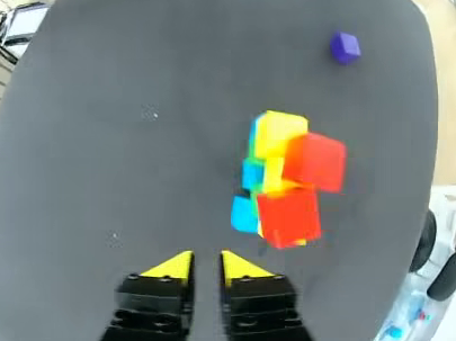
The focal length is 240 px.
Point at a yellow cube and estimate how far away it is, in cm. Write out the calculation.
Location: (277, 127)
Edge pixels: (277, 157), (284, 113)
Apparent size = sqrt((284 - 277)**2 + (157 - 113)**2) = 45 px
Actual size ~ 3.1 cm
Distance = focal length * actual size / apparent size = 240 * 3.1 / 45 = 16.5 cm
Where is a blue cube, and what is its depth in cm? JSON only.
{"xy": [244, 220], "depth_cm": 21.8}
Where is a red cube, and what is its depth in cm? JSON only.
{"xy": [314, 161], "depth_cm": 13.3}
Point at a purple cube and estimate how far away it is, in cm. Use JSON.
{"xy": [345, 45], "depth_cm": 24.5}
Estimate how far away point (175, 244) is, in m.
0.233
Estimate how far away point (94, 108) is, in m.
0.228
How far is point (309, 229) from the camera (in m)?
0.132
